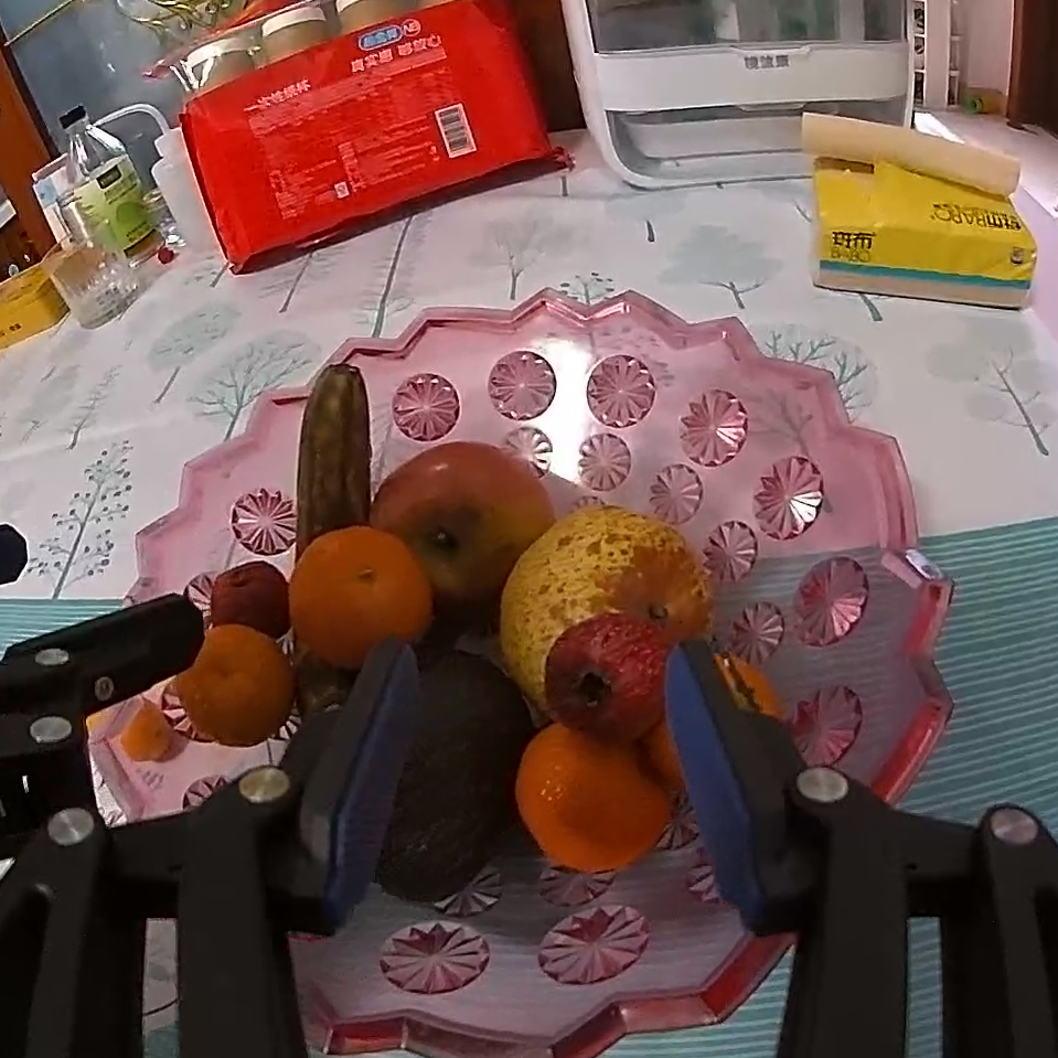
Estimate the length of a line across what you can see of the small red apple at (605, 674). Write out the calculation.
Physical span ≈ 3.1 cm
Opposite edges: (600, 738), (611, 612)
Apparent span = sqrt((611 - 600)^2 + (738 - 612)^2) = 126 px
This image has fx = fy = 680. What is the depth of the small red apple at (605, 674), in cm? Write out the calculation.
Distance = focal length * physical span / apparent span = 680 * 3.1 / 126 = 16.7 cm
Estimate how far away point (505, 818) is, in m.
0.172
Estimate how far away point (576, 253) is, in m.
0.433
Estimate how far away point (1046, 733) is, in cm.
18.1
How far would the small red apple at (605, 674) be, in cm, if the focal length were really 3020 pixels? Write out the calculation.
Distance = focal length * physical span / apparent span = 3020 * 3.1 / 126 = 74.3 cm
